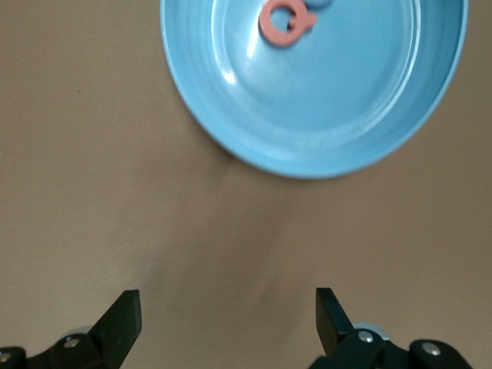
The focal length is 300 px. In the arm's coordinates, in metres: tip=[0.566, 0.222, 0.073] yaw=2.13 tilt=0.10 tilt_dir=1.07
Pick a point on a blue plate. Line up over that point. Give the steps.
Blue plate: pixel (320, 107)
Going straight down, the gripper lands at: (228, 240)
Offset right in the image ≈ 0.070 m
Offset up in the image ≈ 0.104 m
Image right, in the arm's axes = (cos(yaw), sin(yaw)) = (cos(2.13), sin(2.13)) = (-0.531, 0.848)
Image up, in the arm's axes = (-sin(yaw), cos(yaw)) = (-0.848, -0.531)
Move = offset right × image right + offset up × image up = 0.070 × (-0.531, 0.848) + 0.104 × (-0.848, -0.531) = (-0.125, 0.004) m
New position = tip + move = (0.566, 0.222) + (-0.125, 0.004) = (0.441, 0.226) m
Length of the move = √((-0.125)² + 0.004²) = 0.125 m
Lined up already (within 0.02 m)? 0.125 ≥ 0.02, so no
